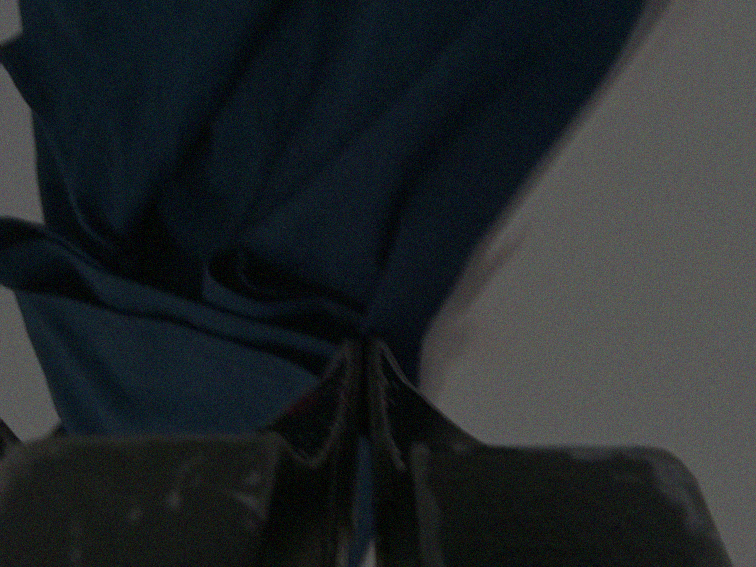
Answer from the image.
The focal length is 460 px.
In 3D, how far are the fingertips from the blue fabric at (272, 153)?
7.1 cm
